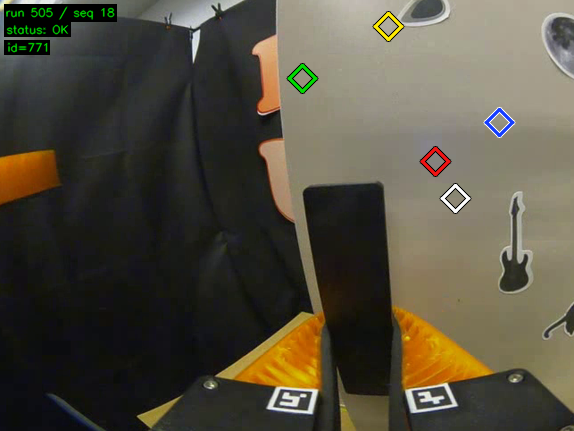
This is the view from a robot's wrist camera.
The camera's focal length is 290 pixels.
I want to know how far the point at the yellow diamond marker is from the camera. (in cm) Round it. 10 cm
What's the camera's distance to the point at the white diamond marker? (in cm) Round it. 12 cm
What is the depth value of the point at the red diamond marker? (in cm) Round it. 12 cm
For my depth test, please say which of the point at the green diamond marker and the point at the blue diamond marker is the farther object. The point at the green diamond marker
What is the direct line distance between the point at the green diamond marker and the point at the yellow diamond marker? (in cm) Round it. 5 cm
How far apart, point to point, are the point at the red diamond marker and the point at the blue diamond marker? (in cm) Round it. 4 cm
